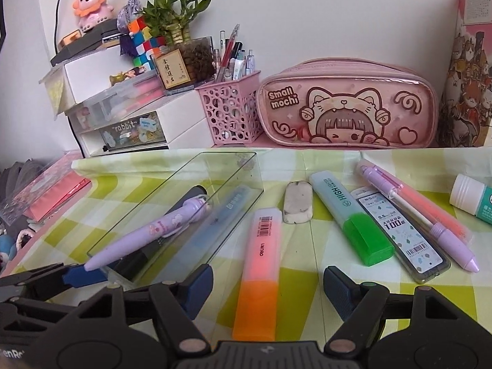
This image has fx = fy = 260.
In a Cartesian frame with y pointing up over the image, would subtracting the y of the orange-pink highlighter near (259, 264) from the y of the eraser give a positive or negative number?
positive

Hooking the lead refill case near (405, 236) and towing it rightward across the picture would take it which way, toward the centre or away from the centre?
away from the centre

